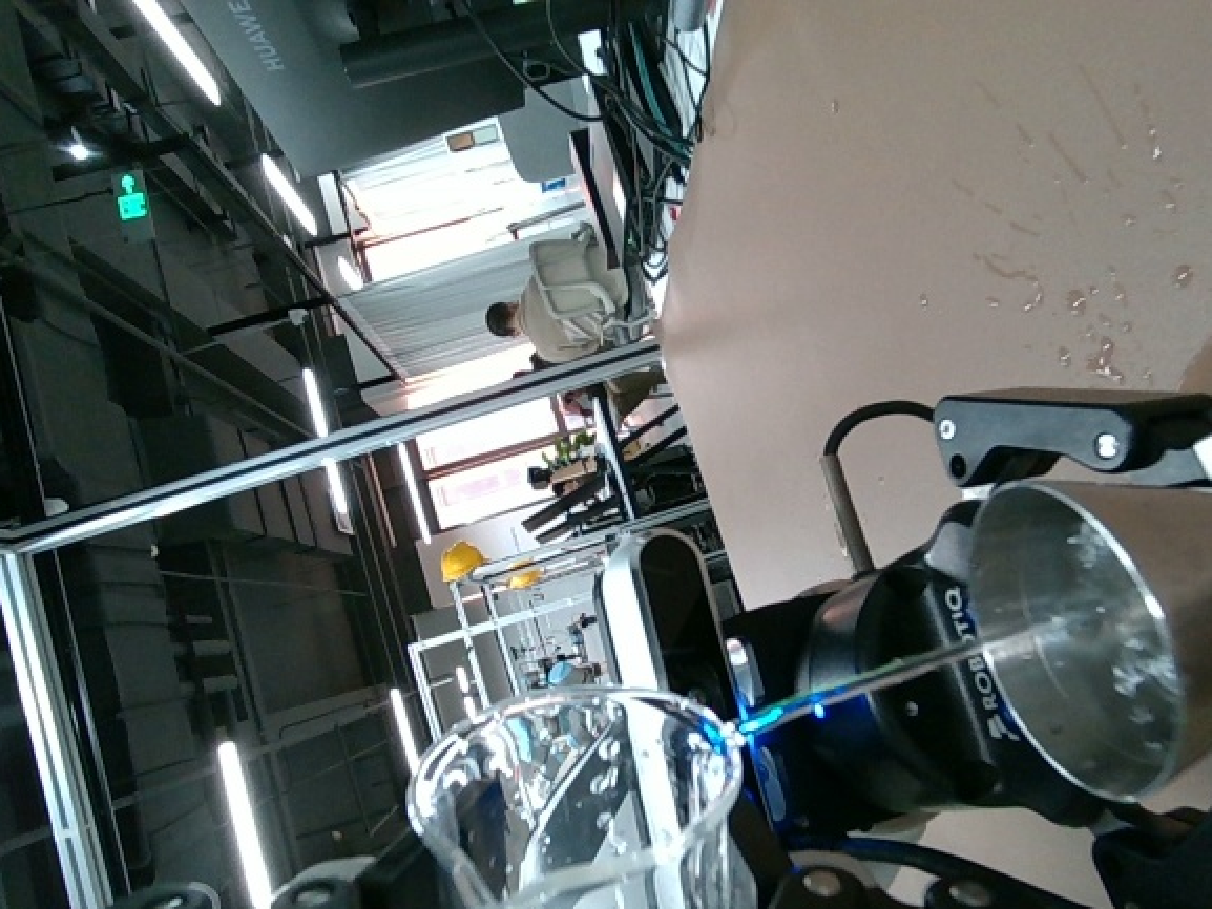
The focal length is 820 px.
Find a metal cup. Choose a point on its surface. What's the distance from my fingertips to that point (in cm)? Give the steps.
Where the fingertips would meet: pixel (600, 803), depth: about 16.4 cm
Metal cup: pixel (1168, 603), depth: about 12.5 cm
Forward = object depth - fingertip depth = 12.5 - 16.4 = -3.9 cm
Right of the fingertips: about 9.0 cm
Down from the fingertips: about -4.5 cm
Straight-line distance = sqrt(forward^2 + right^2 + down^2) = sqrt((-3.9)^2 + 9.0^2 + (-4.5)^2) = 10.8 cm
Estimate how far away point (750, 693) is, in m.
0.259
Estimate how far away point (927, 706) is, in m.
0.230
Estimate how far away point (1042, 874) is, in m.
0.539
